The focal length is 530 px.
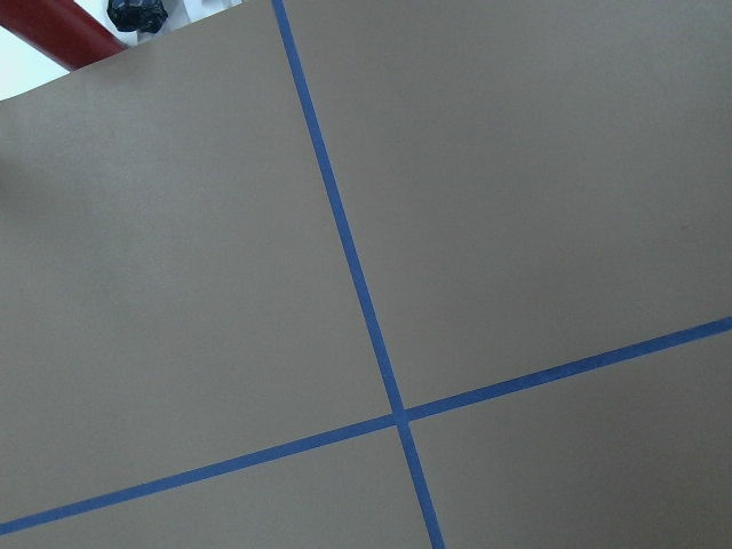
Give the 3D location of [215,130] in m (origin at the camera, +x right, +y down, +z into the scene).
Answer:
(-0.138, -0.134, 0.486)

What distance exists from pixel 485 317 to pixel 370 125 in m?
0.192

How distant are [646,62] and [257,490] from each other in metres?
0.480

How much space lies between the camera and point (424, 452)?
0.434 metres

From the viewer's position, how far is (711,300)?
0.409 metres

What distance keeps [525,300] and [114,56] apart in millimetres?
442

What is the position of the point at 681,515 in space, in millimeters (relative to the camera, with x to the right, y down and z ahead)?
(238, 180, 401)

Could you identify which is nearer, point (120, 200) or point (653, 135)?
point (653, 135)

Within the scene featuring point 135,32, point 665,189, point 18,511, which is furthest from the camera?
point 135,32

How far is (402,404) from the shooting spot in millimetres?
440

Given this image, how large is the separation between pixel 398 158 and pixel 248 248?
153mm

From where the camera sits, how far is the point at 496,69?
1.476ft

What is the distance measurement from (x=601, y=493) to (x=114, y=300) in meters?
0.444

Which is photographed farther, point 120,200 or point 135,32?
point 135,32

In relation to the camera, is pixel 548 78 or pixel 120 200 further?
pixel 120 200

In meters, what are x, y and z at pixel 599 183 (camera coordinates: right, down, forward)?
(0.188, -0.076, 0.429)

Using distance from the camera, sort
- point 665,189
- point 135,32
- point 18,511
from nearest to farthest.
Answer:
point 665,189
point 18,511
point 135,32

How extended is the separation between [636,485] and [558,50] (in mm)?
354

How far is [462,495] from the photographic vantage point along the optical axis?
427mm

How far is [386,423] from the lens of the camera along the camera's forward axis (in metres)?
0.440

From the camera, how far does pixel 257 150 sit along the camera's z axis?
0.478 metres

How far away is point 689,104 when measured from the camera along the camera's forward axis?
0.424 meters

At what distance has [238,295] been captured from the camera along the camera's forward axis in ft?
1.539
